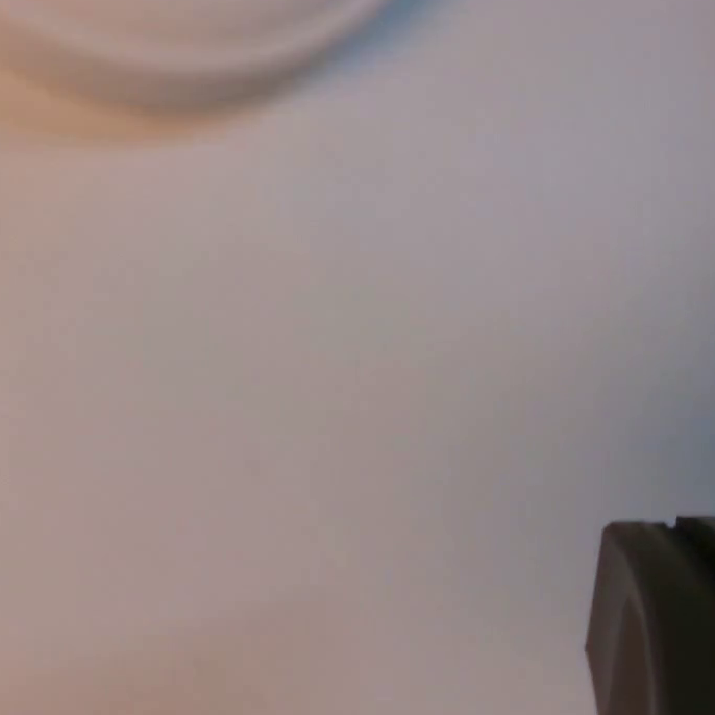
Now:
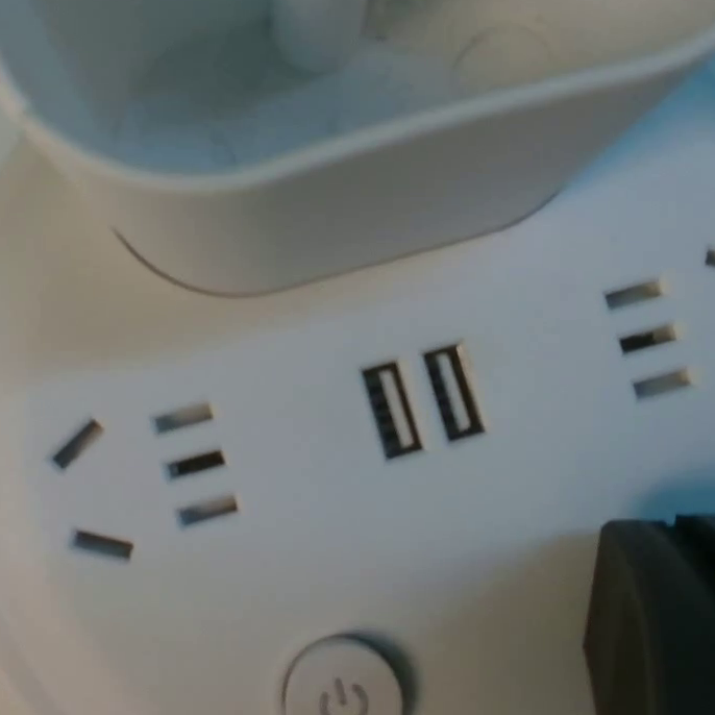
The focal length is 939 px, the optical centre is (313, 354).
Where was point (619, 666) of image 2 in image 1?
on the gripper
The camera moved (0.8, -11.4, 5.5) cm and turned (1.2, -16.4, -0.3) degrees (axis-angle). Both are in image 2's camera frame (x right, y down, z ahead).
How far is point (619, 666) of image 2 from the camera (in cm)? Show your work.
In image 1: it moves with the camera, so can't triangulate
Depth ≈ 10.5 cm
